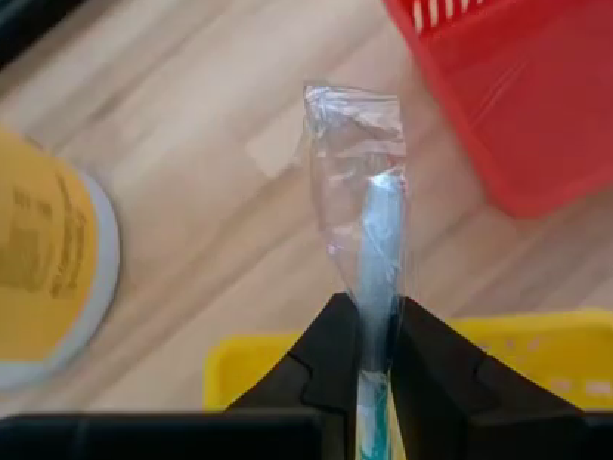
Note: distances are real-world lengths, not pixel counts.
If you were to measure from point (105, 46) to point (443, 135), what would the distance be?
0.172m

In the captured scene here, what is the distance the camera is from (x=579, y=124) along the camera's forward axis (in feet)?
0.577

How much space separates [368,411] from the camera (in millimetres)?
97

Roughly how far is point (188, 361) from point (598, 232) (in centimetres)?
16.2

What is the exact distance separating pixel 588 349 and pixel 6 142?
0.197 m

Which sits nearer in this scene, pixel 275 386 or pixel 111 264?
pixel 275 386

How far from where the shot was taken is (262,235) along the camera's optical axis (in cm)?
19.6

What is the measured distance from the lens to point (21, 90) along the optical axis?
24.7 centimetres

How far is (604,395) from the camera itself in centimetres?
11.0

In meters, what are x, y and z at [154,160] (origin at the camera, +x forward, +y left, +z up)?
(0.218, 0.068, 0.031)

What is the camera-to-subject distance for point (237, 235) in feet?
0.652

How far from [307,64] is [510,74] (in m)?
0.086

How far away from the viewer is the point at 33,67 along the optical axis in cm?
25.0

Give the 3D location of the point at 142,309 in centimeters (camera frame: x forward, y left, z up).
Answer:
(20.0, 6.7, -3.3)

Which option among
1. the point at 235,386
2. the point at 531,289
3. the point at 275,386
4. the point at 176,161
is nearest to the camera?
the point at 275,386

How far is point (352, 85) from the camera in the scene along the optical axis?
8.13 inches

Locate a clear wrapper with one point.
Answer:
(362, 227)

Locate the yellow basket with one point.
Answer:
(563, 360)
